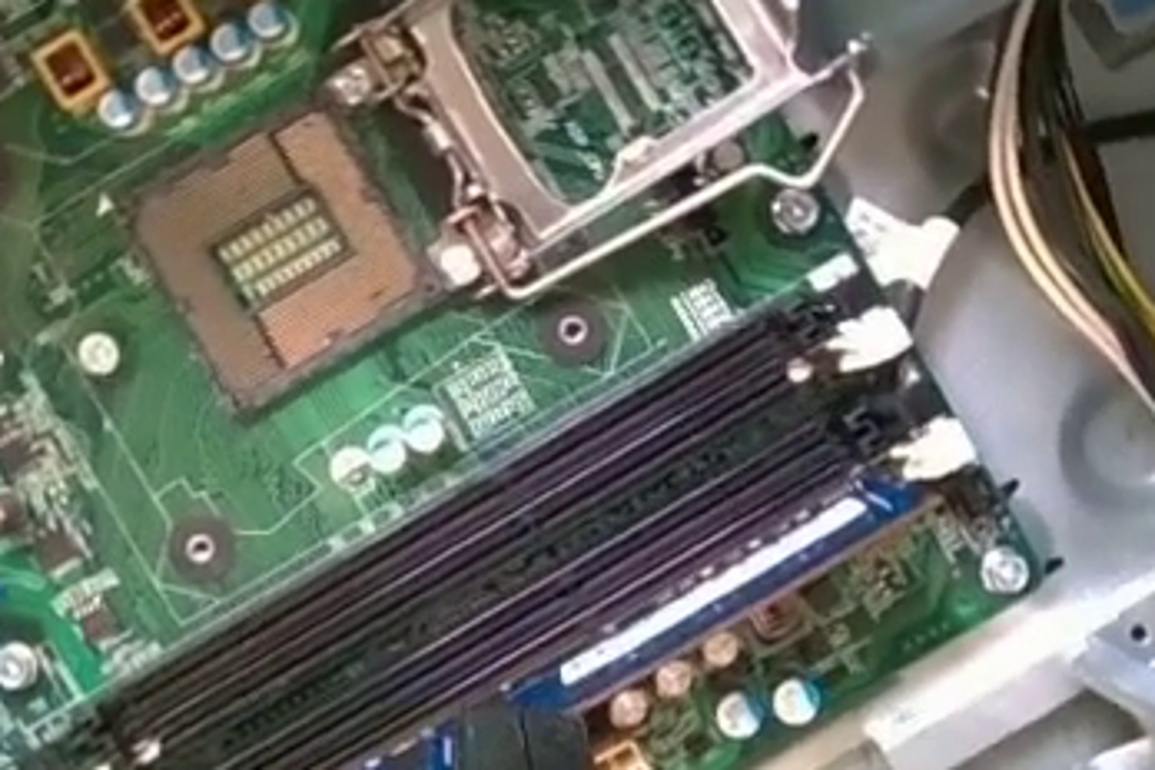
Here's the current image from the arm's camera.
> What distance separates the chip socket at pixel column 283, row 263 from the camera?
Roughly 22.6 cm
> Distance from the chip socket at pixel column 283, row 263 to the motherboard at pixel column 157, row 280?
Roughly 2.2 cm
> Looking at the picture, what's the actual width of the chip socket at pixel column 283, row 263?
Roughly 3.9 cm
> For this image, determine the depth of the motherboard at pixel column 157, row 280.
Roughly 22.5 cm
